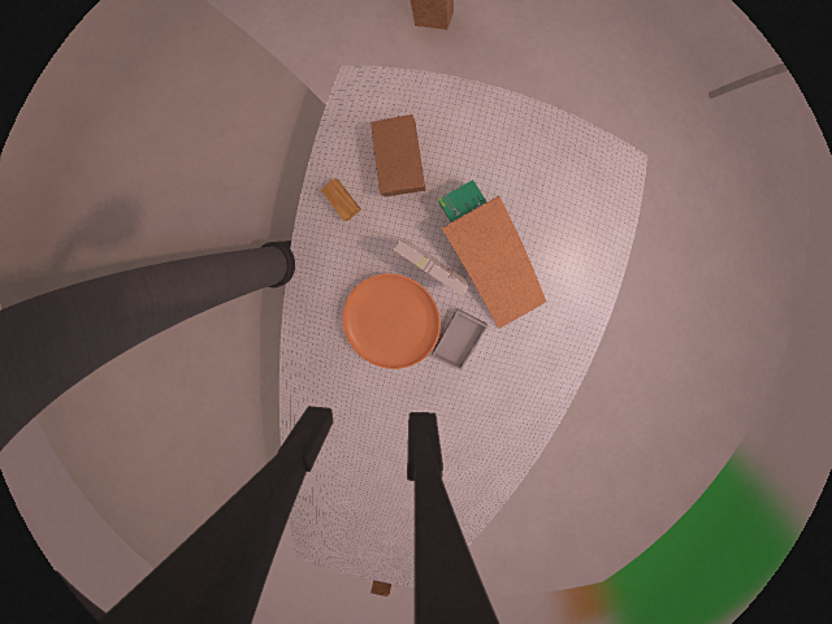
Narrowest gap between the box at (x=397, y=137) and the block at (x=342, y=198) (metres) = 0.046
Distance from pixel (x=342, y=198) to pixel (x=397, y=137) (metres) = 0.137
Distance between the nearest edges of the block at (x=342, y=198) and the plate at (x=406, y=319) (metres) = 0.108
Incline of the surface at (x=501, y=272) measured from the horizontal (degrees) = 14
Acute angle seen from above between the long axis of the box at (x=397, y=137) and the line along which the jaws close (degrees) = 81
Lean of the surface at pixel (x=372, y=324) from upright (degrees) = 90
